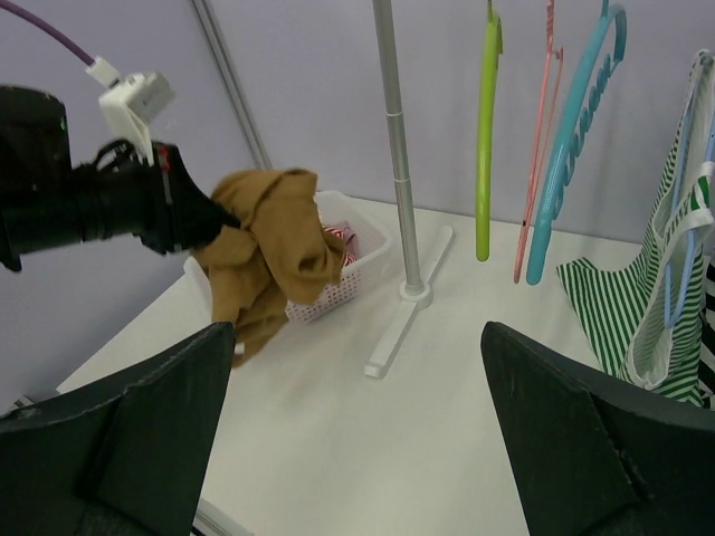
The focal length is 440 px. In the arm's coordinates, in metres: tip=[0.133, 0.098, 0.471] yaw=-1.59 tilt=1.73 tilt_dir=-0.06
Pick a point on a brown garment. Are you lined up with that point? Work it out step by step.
Brown garment: pixel (266, 262)
Where the gripper would land, going straight down: below the image
Error right in the image: about -0.131 m
Error up in the image: about 0.255 m
Image right, in the arm's axes = (cos(yaw), sin(yaw)) = (cos(-1.59), sin(-1.59)) = (-0.019, -1.000)
Image up, in the arm's axes = (-sin(yaw), cos(yaw)) = (1.000, -0.019)
Move = error right * image right + error up * image up = -0.131 * (-0.019, -1.000) + 0.255 * (1.000, -0.019) = (0.257, 0.126) m
Target = tip + move = (0.133, 0.098) + (0.257, 0.126) = (0.390, 0.224) m
Length of the move = sqrt(0.257^2 + 0.126^2) = 0.286 m
Lined up (within 0.02 m)? 0.286 >= 0.02, so no
